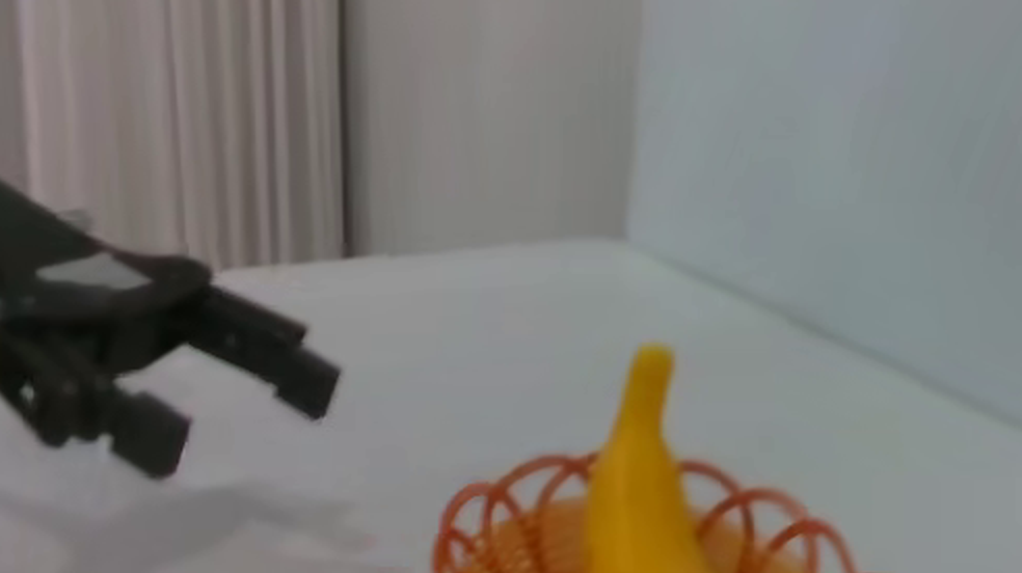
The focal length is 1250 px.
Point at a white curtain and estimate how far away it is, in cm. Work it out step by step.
Pixel: (177, 7)
Endpoints: (18, 24), (336, 19)
Span in pixels = √((336 − 18)² + (24 − 19)²) = 318 px
True span ≈ 40.3 cm
Distance from the camera = focal length × true span ÷ span in pixels = 1250 × 40.3 ÷ 318 = 158.4 cm
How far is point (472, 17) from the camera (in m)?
1.47
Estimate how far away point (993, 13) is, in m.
0.64
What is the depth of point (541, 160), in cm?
136.9
